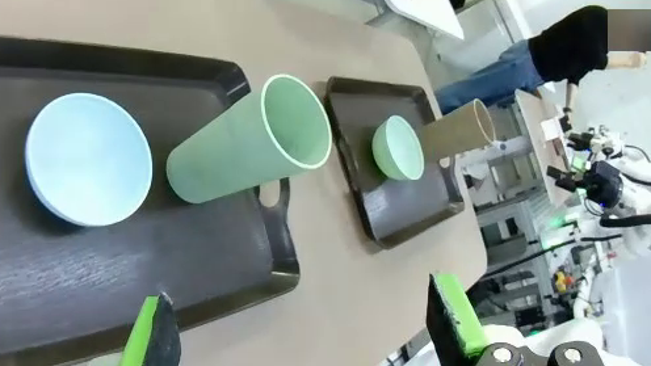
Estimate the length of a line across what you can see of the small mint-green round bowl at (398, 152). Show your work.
Actual size ~ 11.0 cm
Edge pixels: (386, 119), (406, 179)
Apparent size = sqrt((406 - 386)**2 + (179 - 119)**2) = 63 px
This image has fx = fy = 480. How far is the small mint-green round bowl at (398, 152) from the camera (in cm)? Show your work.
Depth = focal length * actual size / apparent size = 480 * 11.0 / 63 = 83.8 cm
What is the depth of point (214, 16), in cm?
71.9
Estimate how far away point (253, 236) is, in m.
0.595
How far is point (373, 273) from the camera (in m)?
0.793
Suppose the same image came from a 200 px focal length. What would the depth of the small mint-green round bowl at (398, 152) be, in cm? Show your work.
Depth = focal length * actual size / apparent size = 200 * 11.0 / 63 = 34.9 cm
